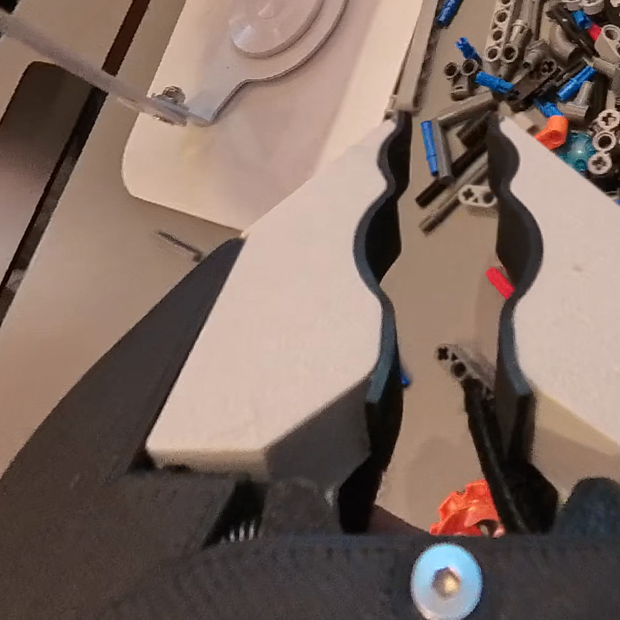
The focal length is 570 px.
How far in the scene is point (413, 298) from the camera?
0.216 metres

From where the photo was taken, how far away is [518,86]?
188 millimetres

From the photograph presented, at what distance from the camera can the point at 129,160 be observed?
13.38 inches

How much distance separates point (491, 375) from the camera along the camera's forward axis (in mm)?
194

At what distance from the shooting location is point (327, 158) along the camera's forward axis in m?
0.249

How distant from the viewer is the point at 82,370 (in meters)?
0.337

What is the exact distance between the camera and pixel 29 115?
1.405ft

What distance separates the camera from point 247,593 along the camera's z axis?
0.057 m

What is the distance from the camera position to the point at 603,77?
171 millimetres
